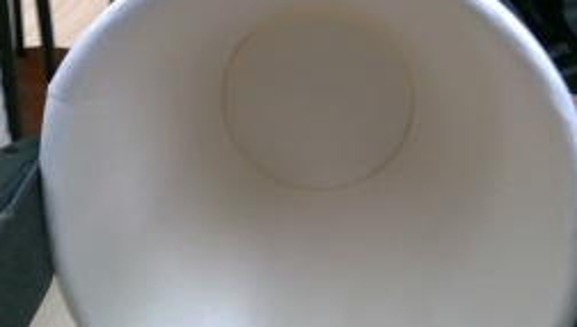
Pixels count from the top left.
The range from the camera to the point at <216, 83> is 4.3 in.
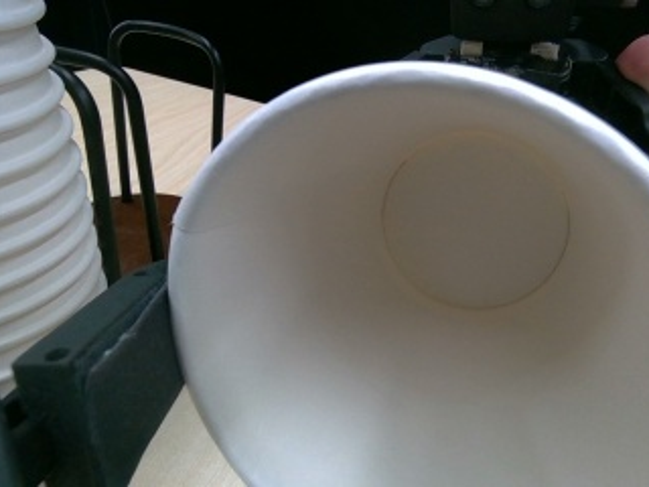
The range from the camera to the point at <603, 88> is 6.6 in.
